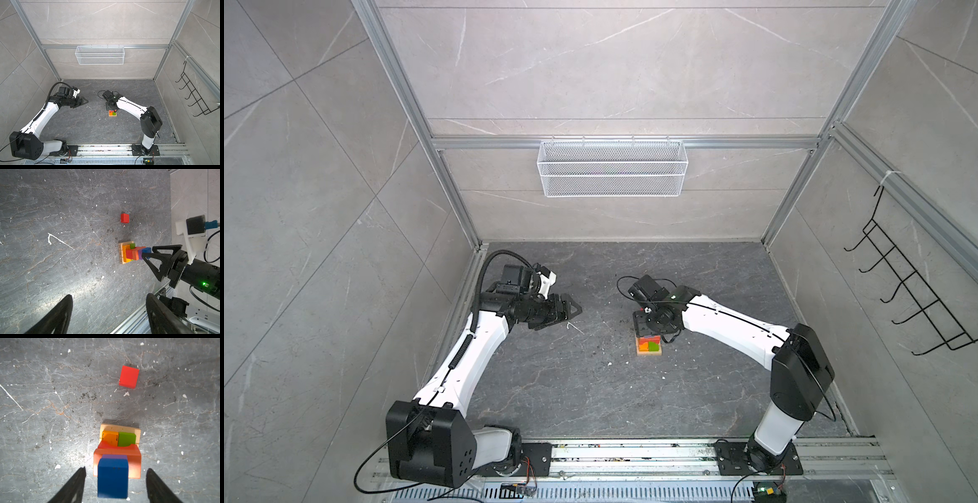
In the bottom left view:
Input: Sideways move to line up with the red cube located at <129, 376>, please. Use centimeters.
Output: 2.5 centimeters right.
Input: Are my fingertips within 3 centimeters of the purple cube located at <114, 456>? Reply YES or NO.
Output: YES.
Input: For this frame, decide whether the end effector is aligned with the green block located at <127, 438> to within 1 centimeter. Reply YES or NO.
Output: NO.
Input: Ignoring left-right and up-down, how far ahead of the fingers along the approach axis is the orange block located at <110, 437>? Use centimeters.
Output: 6.9 centimeters.
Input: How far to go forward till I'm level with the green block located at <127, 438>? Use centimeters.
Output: 6.8 centimeters.
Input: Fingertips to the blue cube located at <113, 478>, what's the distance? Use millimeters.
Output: 6 millimeters.
